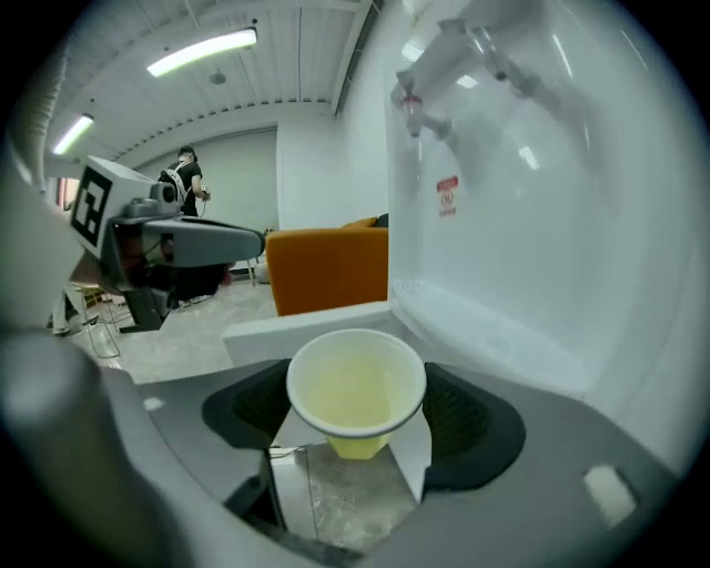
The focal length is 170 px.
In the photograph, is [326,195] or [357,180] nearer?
[357,180]

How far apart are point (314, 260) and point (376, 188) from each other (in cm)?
99.5

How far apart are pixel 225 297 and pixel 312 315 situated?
1.727 m

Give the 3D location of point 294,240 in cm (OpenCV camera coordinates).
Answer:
(-19.8, -12.9, 50.1)

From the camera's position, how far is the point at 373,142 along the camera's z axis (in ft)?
3.728

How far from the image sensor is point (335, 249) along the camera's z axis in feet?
1.769

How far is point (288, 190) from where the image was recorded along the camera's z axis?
226.5 centimetres

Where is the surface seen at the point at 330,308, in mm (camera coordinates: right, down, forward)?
(-99, 101, 597)

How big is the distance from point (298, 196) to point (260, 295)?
5.438 ft

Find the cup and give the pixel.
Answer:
[355, 387]

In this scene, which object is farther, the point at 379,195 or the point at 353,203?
the point at 353,203

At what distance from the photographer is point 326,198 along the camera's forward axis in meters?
2.391

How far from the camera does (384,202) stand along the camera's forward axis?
3.668ft

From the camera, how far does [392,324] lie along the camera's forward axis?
273 millimetres

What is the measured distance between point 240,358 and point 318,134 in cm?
312.2

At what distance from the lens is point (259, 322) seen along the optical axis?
0.749ft

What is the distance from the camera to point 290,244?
1.642 ft

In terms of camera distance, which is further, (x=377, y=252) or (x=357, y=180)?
(x=357, y=180)
